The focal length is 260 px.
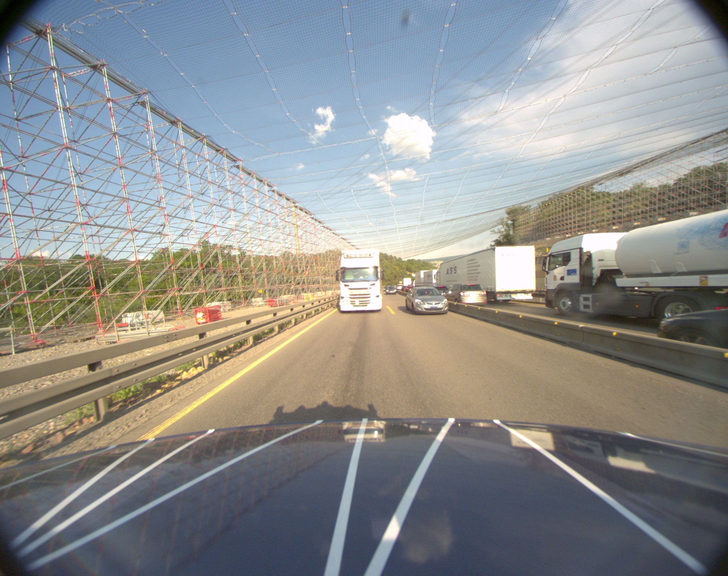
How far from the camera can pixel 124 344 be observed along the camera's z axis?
10062 mm

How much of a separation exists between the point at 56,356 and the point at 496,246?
22257 mm

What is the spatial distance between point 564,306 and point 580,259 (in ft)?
6.70

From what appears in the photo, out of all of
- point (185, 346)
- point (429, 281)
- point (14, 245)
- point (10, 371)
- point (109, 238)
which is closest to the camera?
point (185, 346)

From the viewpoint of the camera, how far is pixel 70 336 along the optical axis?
1534 centimetres

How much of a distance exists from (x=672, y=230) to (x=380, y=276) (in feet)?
38.5

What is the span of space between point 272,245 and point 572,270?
105 feet

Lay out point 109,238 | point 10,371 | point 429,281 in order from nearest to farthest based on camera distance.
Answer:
point 10,371 → point 109,238 → point 429,281

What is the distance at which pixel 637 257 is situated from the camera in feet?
26.6

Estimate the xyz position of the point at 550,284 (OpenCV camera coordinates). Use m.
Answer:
(8.54, -0.31, 11.83)

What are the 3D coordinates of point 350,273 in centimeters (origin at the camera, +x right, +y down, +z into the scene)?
(-90, -106, 1582)

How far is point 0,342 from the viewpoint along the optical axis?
38.0ft

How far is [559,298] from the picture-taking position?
11.2 m

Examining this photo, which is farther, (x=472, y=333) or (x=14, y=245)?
(x=14, y=245)

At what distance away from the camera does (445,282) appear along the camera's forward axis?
92.0 ft

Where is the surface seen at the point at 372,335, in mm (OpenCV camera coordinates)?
(230, 1506, 8740)

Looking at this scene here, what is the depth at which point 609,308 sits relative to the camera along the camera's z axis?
882cm

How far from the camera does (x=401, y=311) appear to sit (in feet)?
54.3

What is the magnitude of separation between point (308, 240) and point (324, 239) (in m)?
21.1

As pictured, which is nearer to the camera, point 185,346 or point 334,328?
point 185,346

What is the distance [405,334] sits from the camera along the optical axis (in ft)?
28.4

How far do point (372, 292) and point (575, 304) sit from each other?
31.7ft

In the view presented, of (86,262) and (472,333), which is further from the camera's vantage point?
(86,262)
